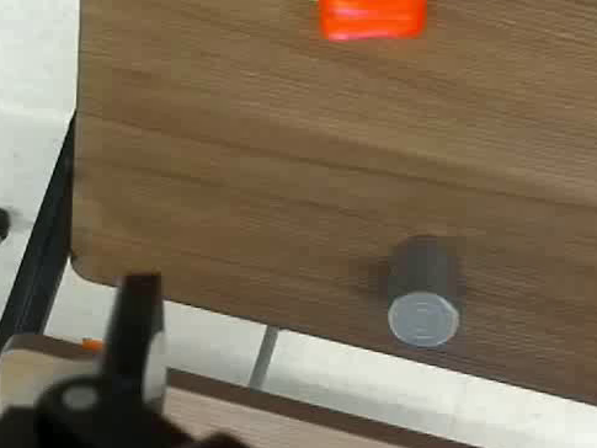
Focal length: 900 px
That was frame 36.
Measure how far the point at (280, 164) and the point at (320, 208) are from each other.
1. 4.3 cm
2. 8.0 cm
1

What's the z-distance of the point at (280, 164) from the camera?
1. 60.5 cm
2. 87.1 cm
1

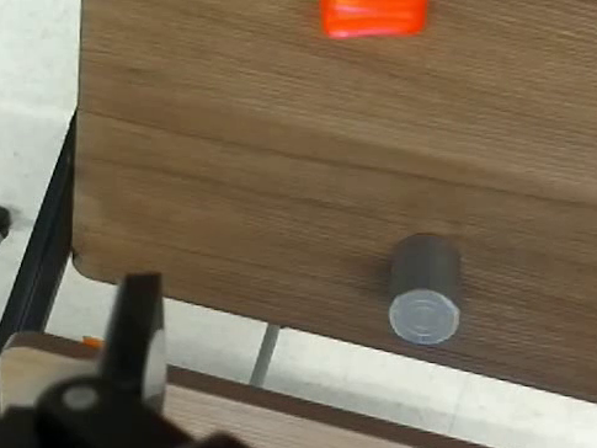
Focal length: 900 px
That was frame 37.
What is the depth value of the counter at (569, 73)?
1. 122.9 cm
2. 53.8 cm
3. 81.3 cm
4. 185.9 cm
2

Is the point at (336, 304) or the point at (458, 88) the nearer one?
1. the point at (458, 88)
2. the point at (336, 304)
1

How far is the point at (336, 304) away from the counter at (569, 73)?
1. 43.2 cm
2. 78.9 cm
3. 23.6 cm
3

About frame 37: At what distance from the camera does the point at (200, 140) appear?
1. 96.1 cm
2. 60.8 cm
2

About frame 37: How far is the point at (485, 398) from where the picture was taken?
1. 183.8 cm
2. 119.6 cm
1

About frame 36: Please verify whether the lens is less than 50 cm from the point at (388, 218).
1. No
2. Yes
1

